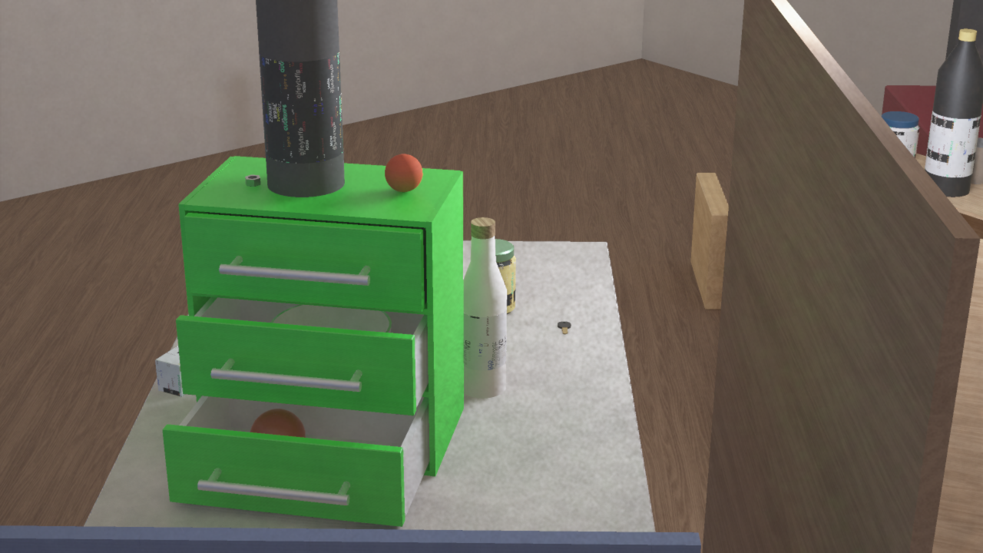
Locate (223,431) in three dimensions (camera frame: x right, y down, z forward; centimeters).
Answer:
(-29.0, 16.8, 152.3)

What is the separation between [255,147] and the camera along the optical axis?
521.1 centimetres

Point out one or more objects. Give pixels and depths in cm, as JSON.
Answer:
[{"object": "bottle", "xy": [484, 316], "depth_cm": 175.7}]

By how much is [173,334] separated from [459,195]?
7.503 ft

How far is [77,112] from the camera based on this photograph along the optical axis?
4757 millimetres

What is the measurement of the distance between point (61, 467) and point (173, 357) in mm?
1484

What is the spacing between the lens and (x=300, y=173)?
1.56 meters

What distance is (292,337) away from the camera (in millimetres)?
1523

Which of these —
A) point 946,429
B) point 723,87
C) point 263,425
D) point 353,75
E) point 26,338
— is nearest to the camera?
point 946,429

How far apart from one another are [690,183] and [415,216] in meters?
3.45

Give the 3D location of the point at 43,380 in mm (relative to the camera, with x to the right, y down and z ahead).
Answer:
(-1122, 261, 3523)

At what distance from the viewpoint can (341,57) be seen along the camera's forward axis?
5.37 m

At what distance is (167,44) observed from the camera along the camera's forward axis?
16.043 ft

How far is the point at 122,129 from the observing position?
4883mm

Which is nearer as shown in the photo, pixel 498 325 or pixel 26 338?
pixel 498 325

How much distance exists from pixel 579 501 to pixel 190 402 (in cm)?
53.2

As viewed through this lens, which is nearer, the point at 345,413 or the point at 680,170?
the point at 345,413

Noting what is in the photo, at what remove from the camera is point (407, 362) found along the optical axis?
1.51 metres
